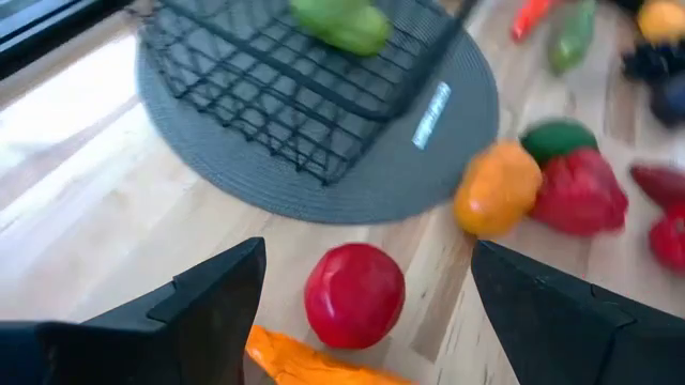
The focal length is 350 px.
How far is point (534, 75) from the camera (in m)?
0.412
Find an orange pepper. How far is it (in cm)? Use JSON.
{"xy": [498, 191], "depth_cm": 26.0}
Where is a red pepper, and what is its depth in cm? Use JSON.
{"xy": [579, 193], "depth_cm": 27.4}
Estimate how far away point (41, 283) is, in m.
0.217
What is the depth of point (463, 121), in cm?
35.1
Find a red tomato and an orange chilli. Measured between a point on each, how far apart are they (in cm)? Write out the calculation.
Red tomato: at (355, 294), depth ≈ 19.8 cm
Orange chilli: at (310, 363), depth ≈ 20.6 cm
Offset across the image ≈ 5.1 cm
Depth offset = 20.6 - 19.8 = 0.8 cm
Total distance = sqrt(offset across the image^2 + depth offset^2) = sqrt(5.1^2 + 0.8^2) = 5.2 cm
